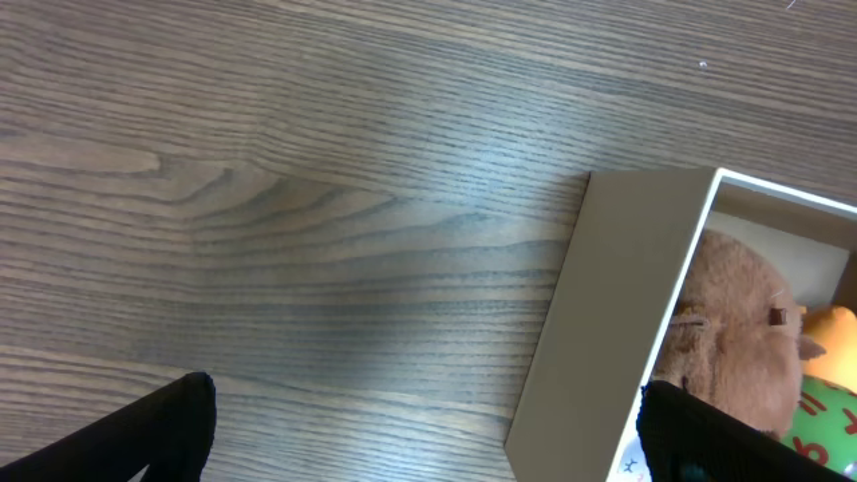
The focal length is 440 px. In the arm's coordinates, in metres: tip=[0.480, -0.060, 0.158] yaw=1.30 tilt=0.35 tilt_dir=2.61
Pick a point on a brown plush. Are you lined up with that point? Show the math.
Brown plush: pixel (737, 347)
Spot straight below the gripper: (402, 265)
Error right in the image ≈ 0.129 m
Error up in the image ≈ -0.015 m
Image right, in the arm's axes = (cos(yaw), sin(yaw)) = (cos(1.30), sin(1.30)) = (0.267, 0.964)
Image up, in the arm's axes = (-sin(yaw), cos(yaw)) = (-0.964, 0.267)
Move = error right × image right + error up × image up = 0.129 × (0.267, 0.964) + (-0.015) × (-0.964, 0.267) = (0.049, 0.120) m
Goal = tip + move = (0.480, -0.060) + (0.049, 0.120) = (0.529, 0.060) m
Length of the move = √(0.049² + 0.120²) = 0.130 m
Lined up (within 0.02 m)? 0.130 ≥ 0.02, so no
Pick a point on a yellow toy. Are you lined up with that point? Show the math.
Yellow toy: pixel (832, 322)
Spot straight below the gripper: (402, 265)
Error right in the image ≈ 0.236 m
Error up in the image ≈ -0.025 m
Image right, in the arm's axes = (cos(yaw), sin(yaw)) = (cos(1.30), sin(1.30)) = (0.267, 0.964)
Image up, in the arm's axes = (-sin(yaw), cos(yaw)) = (-0.964, 0.267)
Move = error right × image right + error up × image up = 0.236 × (0.267, 0.964) + (-0.025) × (-0.964, 0.267) = (0.087, 0.221) m
Goal = tip + move = (0.480, -0.060) + (0.087, 0.221) = (0.567, 0.161) m
Length of the move = √(0.087² + 0.221²) = 0.238 m
Lined up (within 0.02 m)? 0.238 ≥ 0.02, so no
